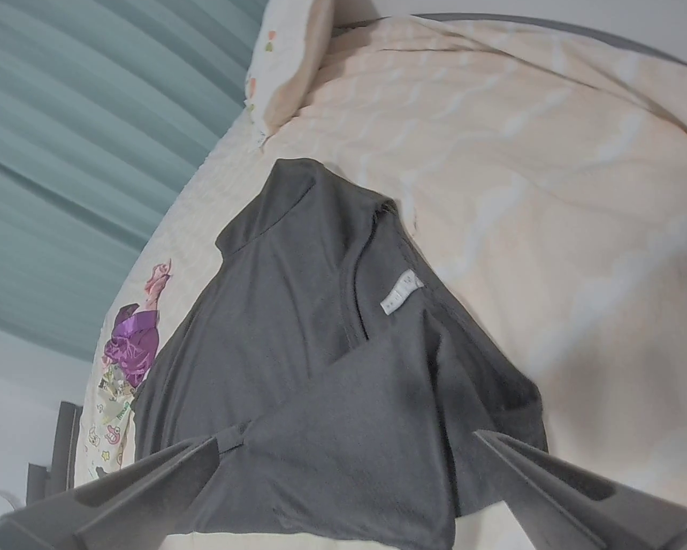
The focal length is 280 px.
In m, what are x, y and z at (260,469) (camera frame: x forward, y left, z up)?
(0.187, 0.068, -0.157)

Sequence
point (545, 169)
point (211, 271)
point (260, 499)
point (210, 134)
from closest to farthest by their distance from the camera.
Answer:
point (545, 169)
point (260, 499)
point (211, 271)
point (210, 134)

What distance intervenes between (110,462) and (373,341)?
0.668 m

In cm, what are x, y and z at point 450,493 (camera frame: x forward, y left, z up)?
(10.1, -5.1, -9.9)

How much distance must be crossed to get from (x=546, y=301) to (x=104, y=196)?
196.0cm

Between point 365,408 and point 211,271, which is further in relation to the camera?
point 211,271

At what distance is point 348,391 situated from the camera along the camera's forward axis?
16.4 cm

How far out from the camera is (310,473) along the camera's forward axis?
0.515ft

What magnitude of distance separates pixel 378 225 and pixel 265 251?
142 millimetres

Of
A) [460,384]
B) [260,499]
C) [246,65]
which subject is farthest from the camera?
[246,65]

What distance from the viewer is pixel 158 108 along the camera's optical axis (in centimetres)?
113.3

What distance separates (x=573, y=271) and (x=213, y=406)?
32.9 centimetres

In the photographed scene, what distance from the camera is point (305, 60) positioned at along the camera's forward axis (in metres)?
0.438

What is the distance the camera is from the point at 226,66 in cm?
113.4

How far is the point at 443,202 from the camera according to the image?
185 mm

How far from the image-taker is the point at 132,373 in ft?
1.568

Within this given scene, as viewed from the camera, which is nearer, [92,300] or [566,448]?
[566,448]

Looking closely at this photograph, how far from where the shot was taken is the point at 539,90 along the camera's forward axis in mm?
186

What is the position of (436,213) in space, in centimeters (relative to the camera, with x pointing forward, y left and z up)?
(19.0, -6.5, 4.4)

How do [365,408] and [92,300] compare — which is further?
[92,300]

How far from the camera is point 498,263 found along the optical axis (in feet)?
0.463

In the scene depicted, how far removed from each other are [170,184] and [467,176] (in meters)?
1.708

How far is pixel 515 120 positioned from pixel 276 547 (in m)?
0.384
